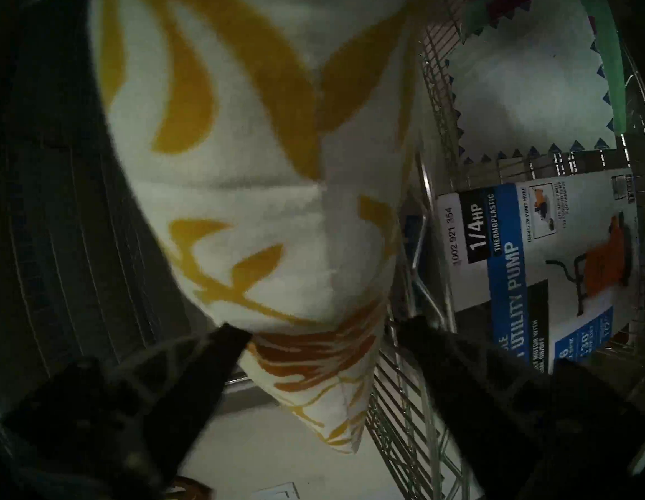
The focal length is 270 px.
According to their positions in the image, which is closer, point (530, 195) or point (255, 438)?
point (530, 195)

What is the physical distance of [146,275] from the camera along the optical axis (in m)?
0.542

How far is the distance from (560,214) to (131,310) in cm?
63.8

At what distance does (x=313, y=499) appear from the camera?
0.665 meters

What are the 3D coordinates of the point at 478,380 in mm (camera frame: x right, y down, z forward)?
(44, 37, 70)

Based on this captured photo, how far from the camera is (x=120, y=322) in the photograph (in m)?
0.421

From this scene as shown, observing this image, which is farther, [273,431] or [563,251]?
[273,431]

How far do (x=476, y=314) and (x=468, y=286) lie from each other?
24 millimetres

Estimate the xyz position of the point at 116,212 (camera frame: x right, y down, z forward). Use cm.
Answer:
(-40.1, -7.4, 48.5)

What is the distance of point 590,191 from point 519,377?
27.9 cm

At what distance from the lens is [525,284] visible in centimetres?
20.7

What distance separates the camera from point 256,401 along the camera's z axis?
0.655 m

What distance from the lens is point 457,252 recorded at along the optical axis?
192 mm

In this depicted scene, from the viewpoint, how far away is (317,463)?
0.658 meters

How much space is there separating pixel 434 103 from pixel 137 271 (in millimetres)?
767

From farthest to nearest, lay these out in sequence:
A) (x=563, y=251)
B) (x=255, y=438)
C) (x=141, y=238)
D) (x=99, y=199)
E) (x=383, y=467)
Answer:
(x=383, y=467) → (x=255, y=438) → (x=141, y=238) → (x=99, y=199) → (x=563, y=251)

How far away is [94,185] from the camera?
0.429 meters

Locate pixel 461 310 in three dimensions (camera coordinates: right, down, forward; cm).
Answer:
(10.5, 4.6, 19.5)

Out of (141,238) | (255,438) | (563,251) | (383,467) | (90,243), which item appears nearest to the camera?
(563,251)

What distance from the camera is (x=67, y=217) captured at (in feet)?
1.109

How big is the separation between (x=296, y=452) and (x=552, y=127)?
86.2cm

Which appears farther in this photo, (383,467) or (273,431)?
(383,467)

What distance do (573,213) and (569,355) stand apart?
14.3cm
